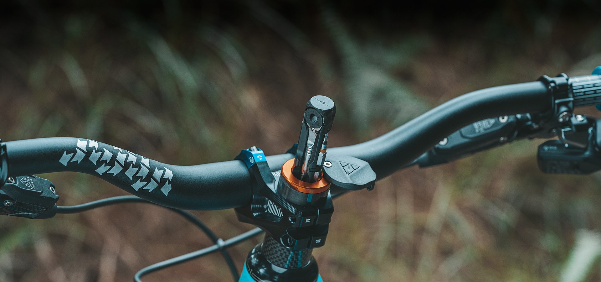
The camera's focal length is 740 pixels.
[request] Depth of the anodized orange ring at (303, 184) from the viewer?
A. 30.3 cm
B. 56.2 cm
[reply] B. 56.2 cm
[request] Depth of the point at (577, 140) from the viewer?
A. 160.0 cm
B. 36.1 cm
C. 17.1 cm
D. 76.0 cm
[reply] D. 76.0 cm
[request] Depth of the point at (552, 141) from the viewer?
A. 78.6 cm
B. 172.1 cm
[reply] A. 78.6 cm
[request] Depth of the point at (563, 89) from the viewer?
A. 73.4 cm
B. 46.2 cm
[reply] A. 73.4 cm
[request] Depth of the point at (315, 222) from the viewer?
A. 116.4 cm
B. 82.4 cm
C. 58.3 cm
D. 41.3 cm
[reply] C. 58.3 cm
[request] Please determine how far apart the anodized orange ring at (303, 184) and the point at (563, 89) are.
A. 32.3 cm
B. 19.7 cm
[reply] A. 32.3 cm
